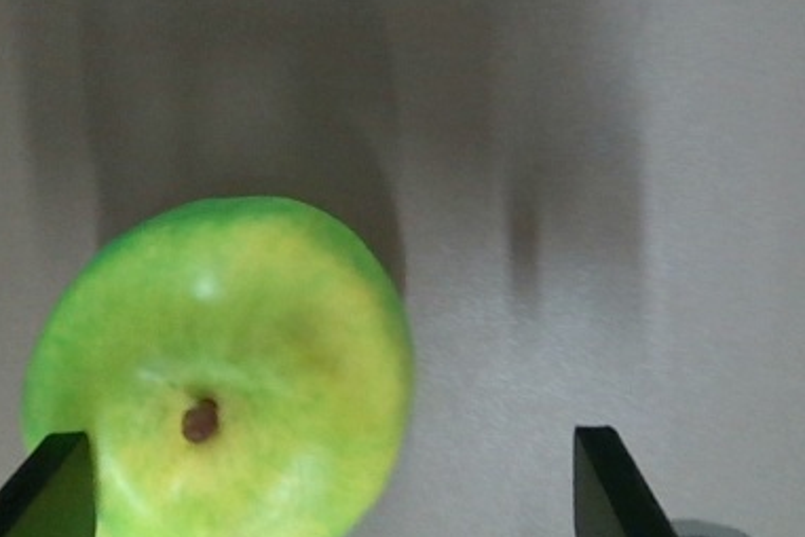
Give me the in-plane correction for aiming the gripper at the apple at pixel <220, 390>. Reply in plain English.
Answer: Approximately 1.9 centimeters to the left and 1.9 centimeters up.
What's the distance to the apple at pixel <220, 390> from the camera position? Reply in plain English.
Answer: Around 14.4 centimeters.
